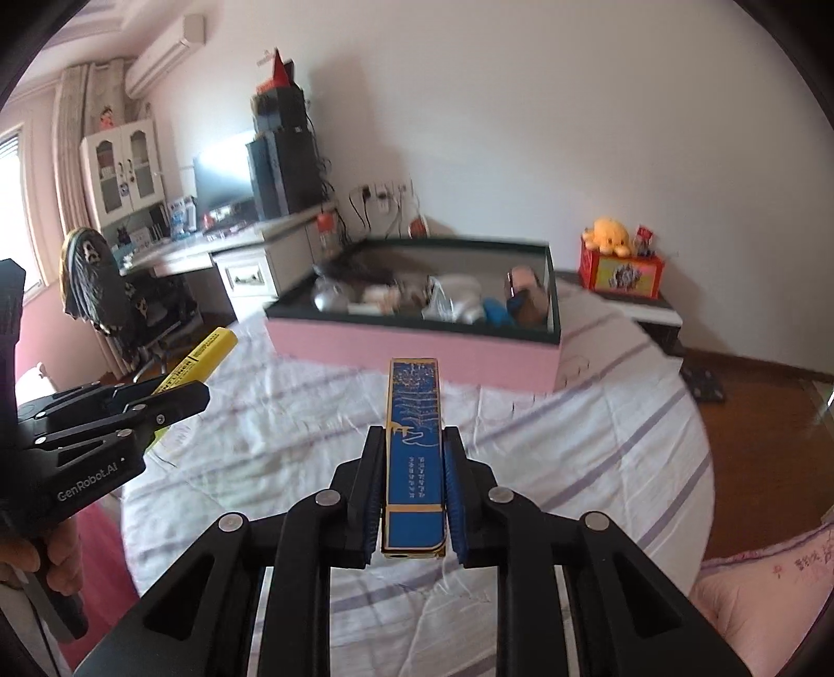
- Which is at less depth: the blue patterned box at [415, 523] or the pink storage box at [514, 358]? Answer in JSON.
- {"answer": "blue patterned box"}
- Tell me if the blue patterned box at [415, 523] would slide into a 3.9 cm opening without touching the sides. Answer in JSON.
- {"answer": true}
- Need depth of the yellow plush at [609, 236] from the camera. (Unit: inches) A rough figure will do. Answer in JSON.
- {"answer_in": 37}
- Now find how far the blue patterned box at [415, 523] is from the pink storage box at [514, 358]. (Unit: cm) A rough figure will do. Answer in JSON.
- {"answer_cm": 18}
